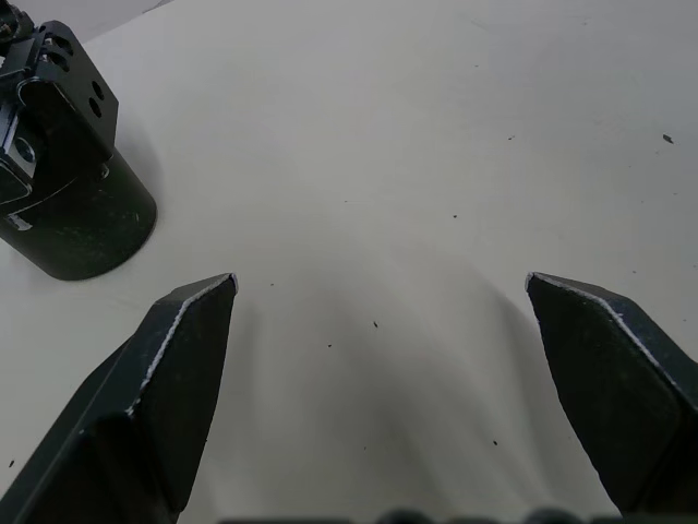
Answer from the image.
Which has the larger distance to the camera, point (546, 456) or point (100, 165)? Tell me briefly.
Between point (546, 456) and point (100, 165), the one lying at greater depth is point (100, 165).

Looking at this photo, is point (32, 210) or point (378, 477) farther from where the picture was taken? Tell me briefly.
Measured from the camera, the farther of point (32, 210) and point (378, 477) is point (32, 210).

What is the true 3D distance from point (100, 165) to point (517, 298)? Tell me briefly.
The 3D distance between point (100, 165) and point (517, 298) comes to 13.1 cm.

